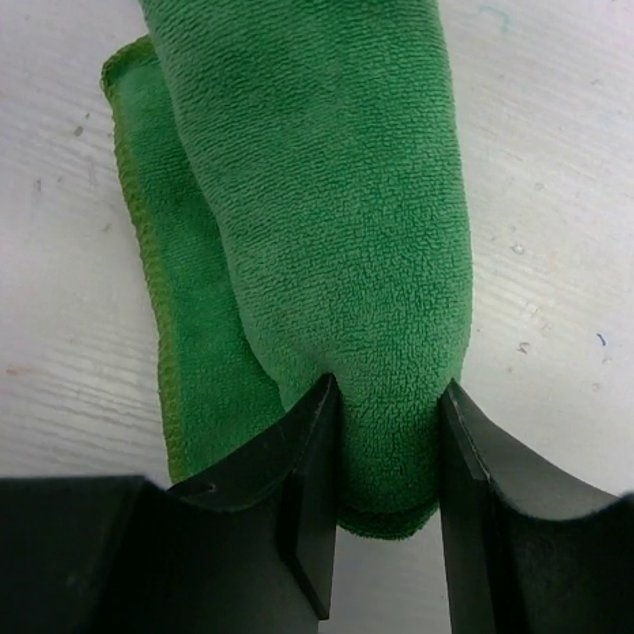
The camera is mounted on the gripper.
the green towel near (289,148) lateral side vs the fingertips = left
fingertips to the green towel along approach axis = 0.03 m
